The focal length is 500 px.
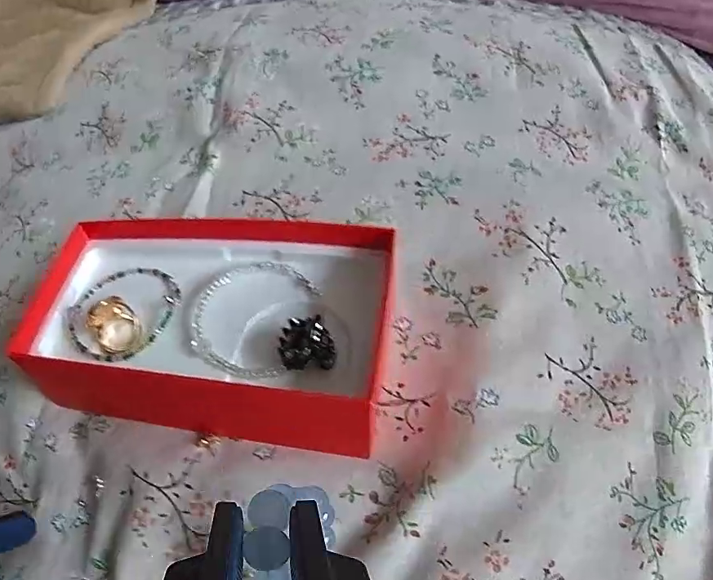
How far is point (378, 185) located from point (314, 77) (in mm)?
126

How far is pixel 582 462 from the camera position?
0.21 metres

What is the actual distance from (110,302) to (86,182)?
200mm

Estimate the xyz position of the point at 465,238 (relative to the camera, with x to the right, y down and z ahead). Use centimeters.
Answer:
(6.6, -3.2, 30.0)

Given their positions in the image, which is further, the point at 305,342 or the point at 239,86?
the point at 239,86

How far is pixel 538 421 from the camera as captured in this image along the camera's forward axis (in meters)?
0.22

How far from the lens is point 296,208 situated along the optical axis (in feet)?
1.06

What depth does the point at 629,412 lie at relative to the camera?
0.731ft

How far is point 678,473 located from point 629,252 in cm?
13.9

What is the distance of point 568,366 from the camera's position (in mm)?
243

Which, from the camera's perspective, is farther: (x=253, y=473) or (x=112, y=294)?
(x=112, y=294)

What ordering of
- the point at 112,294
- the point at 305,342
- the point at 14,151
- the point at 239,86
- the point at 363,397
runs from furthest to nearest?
the point at 14,151
the point at 239,86
the point at 112,294
the point at 305,342
the point at 363,397

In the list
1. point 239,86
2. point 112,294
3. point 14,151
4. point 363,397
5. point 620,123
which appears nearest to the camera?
point 363,397

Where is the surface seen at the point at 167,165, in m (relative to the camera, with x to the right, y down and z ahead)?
(-0.143, -0.103, 0.368)

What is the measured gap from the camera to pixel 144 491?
0.21 metres

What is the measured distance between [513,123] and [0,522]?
0.41m

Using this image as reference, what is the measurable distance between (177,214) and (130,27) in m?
0.37

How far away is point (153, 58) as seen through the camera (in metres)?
0.44

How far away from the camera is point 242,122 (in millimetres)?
372

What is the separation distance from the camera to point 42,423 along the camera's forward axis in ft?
0.77

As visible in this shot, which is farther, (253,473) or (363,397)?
(253,473)

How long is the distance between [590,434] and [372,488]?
0.358 feet

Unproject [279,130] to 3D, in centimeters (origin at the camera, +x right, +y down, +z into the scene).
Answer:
(-5.4, -12.3, 36.7)
